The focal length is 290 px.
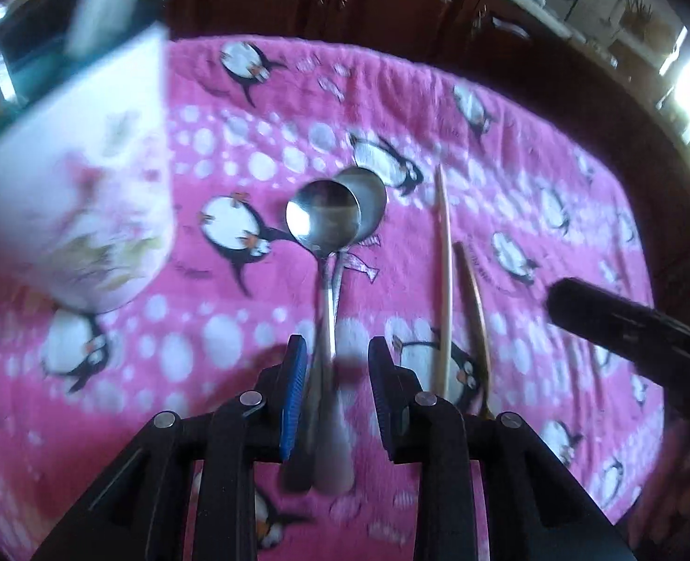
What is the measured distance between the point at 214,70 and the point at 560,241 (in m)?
0.333

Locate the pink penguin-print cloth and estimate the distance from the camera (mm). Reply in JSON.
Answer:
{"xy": [245, 112], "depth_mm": 170}

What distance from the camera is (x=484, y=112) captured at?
0.205m

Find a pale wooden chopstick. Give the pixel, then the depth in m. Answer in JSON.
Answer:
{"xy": [447, 276], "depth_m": 0.161}

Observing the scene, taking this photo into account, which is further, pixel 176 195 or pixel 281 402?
pixel 176 195

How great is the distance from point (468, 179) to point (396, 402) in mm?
197

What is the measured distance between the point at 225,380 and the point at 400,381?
74 mm

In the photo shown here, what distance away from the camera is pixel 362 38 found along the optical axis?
569 millimetres

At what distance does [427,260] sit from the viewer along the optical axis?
166mm

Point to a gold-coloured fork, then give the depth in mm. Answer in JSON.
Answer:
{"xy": [472, 299], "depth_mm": 161}

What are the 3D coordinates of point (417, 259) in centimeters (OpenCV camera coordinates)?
(4.2, -1.2, 16.4)

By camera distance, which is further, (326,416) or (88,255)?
(326,416)

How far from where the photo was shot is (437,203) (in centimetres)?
19.0

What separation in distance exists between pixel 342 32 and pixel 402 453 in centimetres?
84.6

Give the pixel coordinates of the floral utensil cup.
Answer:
[73, 206]

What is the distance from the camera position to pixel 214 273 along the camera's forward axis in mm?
131

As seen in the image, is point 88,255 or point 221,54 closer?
point 88,255

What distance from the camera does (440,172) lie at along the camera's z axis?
0.663 ft

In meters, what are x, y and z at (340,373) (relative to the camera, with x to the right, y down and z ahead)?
(-0.002, 0.042, 0.126)

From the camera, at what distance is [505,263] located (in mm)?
184

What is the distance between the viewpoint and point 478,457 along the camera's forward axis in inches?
2.60
